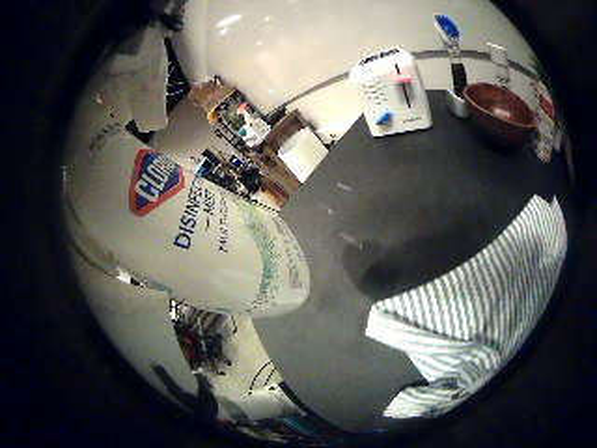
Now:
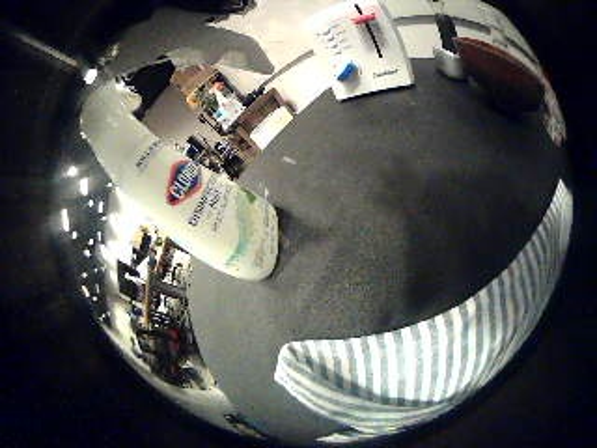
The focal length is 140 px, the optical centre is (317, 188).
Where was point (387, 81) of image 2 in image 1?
[412, 125]
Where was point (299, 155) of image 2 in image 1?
[351, 183]
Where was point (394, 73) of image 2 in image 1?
[418, 119]
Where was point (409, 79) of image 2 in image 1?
[428, 123]
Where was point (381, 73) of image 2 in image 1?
[408, 119]
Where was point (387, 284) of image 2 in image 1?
[423, 259]
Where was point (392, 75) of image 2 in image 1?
[416, 121]
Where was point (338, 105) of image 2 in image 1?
[372, 140]
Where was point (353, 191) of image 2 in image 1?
[398, 210]
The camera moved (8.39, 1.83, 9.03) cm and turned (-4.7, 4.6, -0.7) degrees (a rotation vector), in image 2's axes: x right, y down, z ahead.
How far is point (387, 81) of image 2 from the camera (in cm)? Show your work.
In image 1: (412, 125)
Lens distortion: too large to triangulate
Depth ≈ 19.5 cm
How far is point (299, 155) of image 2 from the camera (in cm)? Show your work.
In image 1: (351, 183)
Lens distortion: small
With the camera's turn undone = (351, 183) rotated by (4.7, -4.6, 0.7) degrees = (340, 172)
Parallax in x = 340 - 299 = 41 px
Pixels from centre = 340 - 317 = 23 px
Depth = (focal length × move right - pixels from centre × move ahead) / parallax = (140 × 8.39 - 23 × 9.03) / 41 = (1174.6 - 207.69) / 41 = 966.91 / 41 = 23.6 cm
